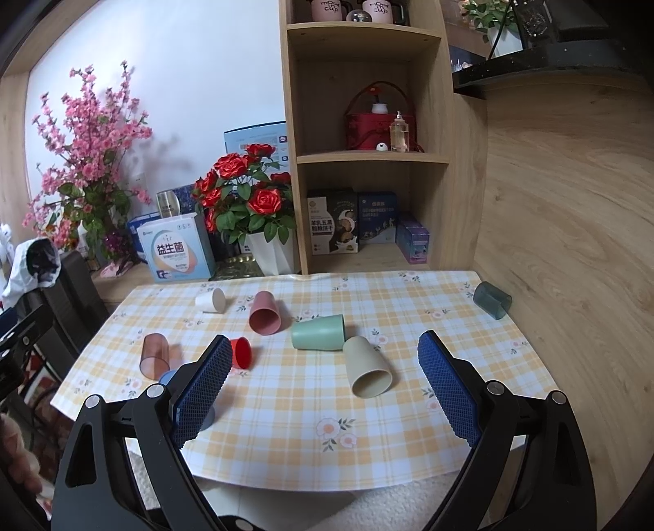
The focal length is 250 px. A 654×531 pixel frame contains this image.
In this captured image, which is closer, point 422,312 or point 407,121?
point 422,312

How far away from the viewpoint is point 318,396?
41.5 centimetres

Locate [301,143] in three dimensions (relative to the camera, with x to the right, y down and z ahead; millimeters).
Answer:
(-65, -388, 699)

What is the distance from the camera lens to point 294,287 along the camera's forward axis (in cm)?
72.6

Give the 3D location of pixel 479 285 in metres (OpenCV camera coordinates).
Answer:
(0.412, 0.037, 0.573)

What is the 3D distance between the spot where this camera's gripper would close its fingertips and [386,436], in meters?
0.319

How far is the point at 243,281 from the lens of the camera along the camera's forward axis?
781mm

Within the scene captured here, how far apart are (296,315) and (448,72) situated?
784mm

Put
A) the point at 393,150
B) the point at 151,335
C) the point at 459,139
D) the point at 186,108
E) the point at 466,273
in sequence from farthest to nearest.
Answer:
the point at 186,108, the point at 466,273, the point at 393,150, the point at 459,139, the point at 151,335

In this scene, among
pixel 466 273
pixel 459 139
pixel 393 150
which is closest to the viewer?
pixel 459 139

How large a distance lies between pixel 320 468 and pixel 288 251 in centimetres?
59.1

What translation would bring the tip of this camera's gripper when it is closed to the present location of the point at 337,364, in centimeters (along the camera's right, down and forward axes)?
(2.8, 14.9, 34.9)

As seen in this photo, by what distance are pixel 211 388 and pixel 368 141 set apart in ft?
2.761

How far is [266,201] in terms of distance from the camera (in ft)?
1.946

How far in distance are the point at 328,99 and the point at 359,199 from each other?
1.378ft

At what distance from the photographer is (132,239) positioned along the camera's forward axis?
0.998 metres

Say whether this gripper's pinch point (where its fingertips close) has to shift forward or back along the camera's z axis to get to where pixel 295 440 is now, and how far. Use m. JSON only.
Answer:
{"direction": "forward", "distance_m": 0.209}

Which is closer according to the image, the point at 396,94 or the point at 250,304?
the point at 250,304

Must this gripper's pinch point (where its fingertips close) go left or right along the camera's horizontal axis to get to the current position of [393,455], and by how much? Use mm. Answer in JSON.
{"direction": "right", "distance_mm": 106}

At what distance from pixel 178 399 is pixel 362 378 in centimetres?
41.0

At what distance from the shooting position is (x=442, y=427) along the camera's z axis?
325mm

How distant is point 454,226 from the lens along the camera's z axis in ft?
2.242

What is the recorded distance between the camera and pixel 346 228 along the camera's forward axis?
91.5 cm

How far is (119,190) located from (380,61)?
1.266m

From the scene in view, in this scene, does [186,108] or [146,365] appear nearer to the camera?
[146,365]

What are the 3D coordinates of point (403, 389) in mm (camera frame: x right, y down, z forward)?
(147, 215, 409)

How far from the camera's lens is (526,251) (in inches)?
18.20
